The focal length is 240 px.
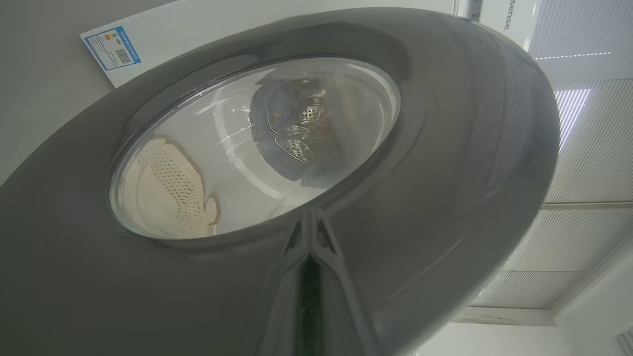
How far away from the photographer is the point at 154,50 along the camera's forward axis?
1.485 ft

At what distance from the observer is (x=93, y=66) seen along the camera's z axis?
1.542 feet

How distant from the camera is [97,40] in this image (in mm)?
470

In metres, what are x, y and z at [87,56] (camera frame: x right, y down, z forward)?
(-0.463, -0.242, 0.458)

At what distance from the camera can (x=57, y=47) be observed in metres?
0.408

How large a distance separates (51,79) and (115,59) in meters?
0.121

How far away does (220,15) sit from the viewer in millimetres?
385

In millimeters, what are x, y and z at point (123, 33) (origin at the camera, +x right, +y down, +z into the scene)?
(-375, -277, 445)

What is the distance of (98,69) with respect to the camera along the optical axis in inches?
18.82

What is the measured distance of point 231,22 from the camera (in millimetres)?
389

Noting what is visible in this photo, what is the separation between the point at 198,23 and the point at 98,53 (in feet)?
0.867

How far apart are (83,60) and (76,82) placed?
0.049m

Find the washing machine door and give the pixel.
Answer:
(445, 149)

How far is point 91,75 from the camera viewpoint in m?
0.467

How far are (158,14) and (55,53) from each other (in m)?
0.209
